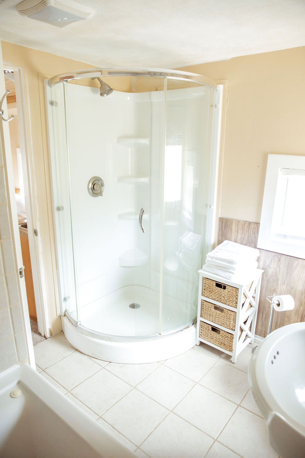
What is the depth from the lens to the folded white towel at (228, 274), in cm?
219.3
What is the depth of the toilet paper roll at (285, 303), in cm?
205.5
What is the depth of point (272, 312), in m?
2.217
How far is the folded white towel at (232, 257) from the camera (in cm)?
223.6
